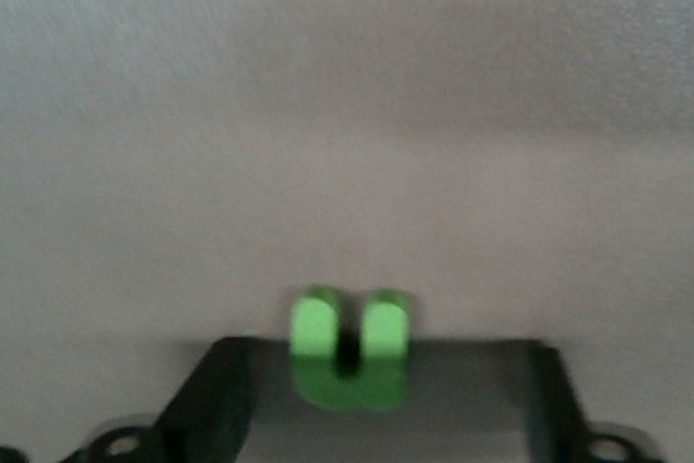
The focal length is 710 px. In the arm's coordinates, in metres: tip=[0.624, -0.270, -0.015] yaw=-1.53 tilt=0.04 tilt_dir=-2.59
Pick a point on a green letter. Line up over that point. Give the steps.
Green letter: pixel (350, 389)
Spot straight below the gripper: (385, 397)
Offset right in the picture ~ -0.007 m
Offset up in the picture ~ 0.012 m
Picture right, in the arm's axes = (cos(yaw), sin(yaw)) = (cos(-1.53), sin(-1.53)) = (0.041, -0.999)
Picture up, in the arm's axes = (-sin(yaw), cos(yaw)) = (0.999, 0.041)
Move = offset right * picture right + offset up * picture up = -0.007 * (0.041, -0.999) + 0.012 * (0.999, 0.041) = (0.012, 0.007) m
New position = tip + move = (0.624, -0.270) + (0.012, 0.007) = (0.636, -0.263) m
Length of the move = sqrt(0.012**2 + 0.007**2) = 0.014 m
Already lined up (within 0.02 m)? 0.014 < 0.02, so yes
